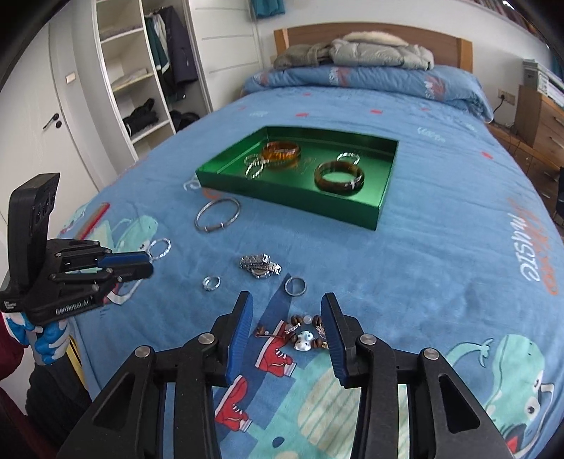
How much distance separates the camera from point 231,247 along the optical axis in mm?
252

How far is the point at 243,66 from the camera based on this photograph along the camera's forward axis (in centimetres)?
138.2

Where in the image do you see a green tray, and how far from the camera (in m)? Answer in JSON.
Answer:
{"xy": [293, 201], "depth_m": 0.274}

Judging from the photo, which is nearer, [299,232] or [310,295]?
[310,295]

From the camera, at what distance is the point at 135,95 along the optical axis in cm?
105.2

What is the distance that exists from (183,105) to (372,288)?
187.7cm

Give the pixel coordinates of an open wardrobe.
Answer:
(141, 78)

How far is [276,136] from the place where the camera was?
46.0 centimetres

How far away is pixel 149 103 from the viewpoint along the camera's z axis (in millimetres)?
1039

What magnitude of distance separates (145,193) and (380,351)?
0.513 metres

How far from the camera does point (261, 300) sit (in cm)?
20.0

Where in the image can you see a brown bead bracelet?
[303, 332]

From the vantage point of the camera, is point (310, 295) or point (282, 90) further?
point (282, 90)

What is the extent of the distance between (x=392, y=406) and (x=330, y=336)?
4.8 centimetres

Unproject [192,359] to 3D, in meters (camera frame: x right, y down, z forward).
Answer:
(-0.033, 0.041, 0.062)

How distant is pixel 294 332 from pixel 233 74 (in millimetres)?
1893

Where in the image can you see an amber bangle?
(281, 151)

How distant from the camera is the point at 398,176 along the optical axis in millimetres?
308

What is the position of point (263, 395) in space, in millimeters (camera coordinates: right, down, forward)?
(-19, 126, 143)

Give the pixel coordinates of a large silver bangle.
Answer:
(218, 214)

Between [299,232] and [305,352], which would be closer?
[305,352]

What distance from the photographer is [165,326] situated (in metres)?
0.196

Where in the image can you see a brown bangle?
[339, 176]
